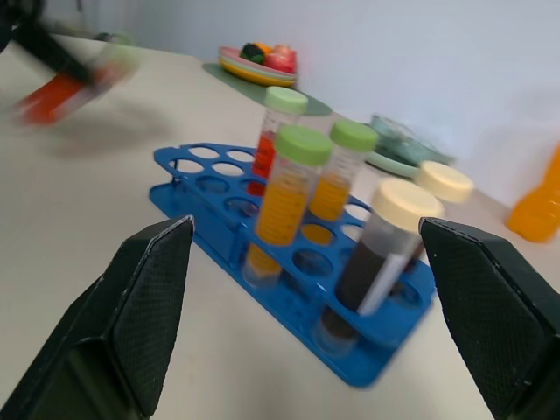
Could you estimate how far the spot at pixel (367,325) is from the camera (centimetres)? 19.0 centimetres
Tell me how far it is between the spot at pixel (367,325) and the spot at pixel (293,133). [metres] 0.116 metres
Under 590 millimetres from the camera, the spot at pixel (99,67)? yes
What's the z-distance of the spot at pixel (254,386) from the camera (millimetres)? 196 millimetres
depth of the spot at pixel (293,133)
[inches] 7.9 inches
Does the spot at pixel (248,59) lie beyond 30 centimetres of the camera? yes
